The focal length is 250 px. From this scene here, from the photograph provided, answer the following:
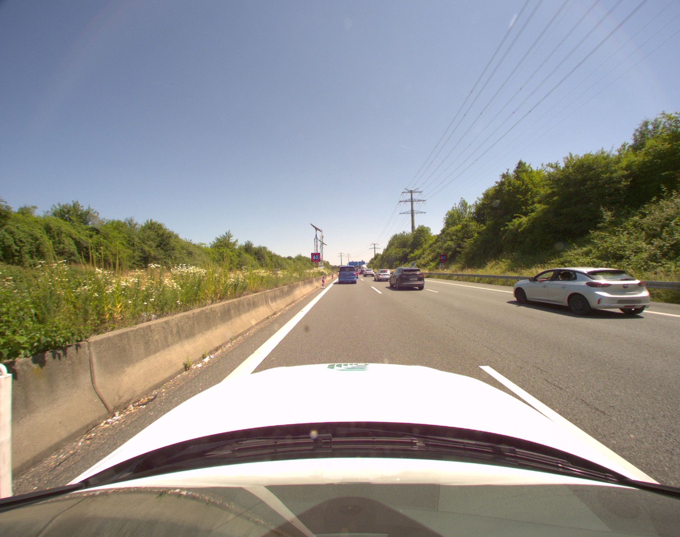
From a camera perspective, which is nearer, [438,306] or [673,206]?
[438,306]

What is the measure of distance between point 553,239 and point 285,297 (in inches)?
1023

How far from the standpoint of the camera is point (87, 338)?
2725 millimetres

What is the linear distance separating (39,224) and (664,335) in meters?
42.2

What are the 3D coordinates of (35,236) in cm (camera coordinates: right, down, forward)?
(-2613, -258, 2152)

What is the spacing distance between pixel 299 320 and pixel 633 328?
27.2ft

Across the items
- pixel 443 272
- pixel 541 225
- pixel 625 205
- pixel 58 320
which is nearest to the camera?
pixel 58 320

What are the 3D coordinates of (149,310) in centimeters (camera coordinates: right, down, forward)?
(-308, 68, 402)

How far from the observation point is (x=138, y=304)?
4.09 meters

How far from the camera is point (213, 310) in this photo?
16.9 ft

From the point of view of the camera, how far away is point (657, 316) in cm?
715

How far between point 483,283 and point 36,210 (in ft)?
144

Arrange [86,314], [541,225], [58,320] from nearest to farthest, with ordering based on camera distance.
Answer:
[58,320], [86,314], [541,225]

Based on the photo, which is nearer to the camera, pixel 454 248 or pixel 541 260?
pixel 541 260

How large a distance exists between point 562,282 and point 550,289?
55 centimetres

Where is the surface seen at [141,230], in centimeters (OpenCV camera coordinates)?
(-2846, -504, 3561)

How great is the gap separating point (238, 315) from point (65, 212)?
35661 millimetres

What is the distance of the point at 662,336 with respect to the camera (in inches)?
207

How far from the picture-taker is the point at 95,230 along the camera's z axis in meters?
28.8

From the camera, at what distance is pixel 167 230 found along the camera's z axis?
40.3 metres

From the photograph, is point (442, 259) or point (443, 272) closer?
point (443, 272)

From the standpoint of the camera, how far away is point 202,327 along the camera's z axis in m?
4.69

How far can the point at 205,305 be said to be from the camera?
5.33 meters
